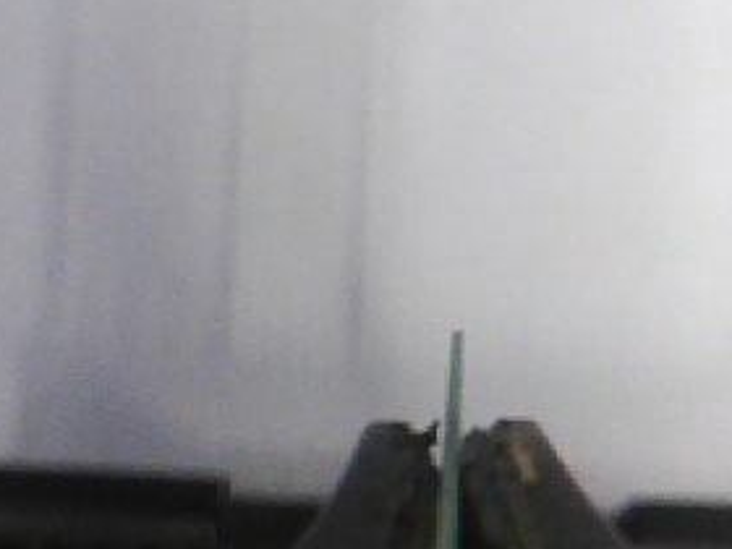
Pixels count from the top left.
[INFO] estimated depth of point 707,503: 26 cm.
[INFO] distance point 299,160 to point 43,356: 7 cm.
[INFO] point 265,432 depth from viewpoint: 28 cm.
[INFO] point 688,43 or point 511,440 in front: Point 511,440.
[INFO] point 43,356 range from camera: 29 cm.
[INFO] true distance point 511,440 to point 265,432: 17 cm.
